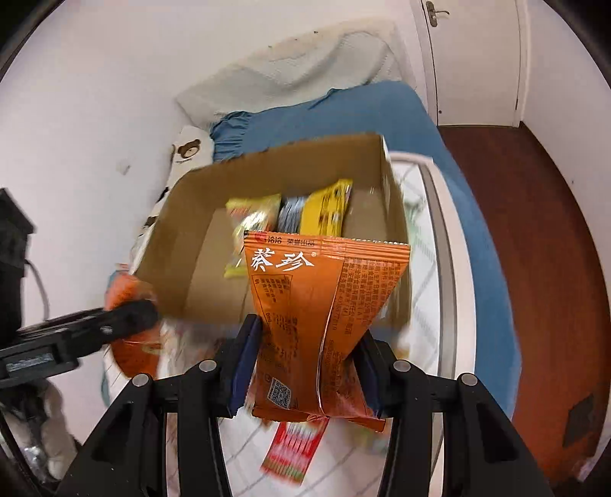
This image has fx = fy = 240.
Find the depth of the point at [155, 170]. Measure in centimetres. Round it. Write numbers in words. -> One hundred twenty centimetres.
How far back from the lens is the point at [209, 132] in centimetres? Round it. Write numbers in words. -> One hundred forty-eight centimetres.
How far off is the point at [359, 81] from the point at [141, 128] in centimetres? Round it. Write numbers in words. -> One hundred forty-eight centimetres.
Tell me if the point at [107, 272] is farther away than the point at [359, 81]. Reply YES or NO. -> NO.
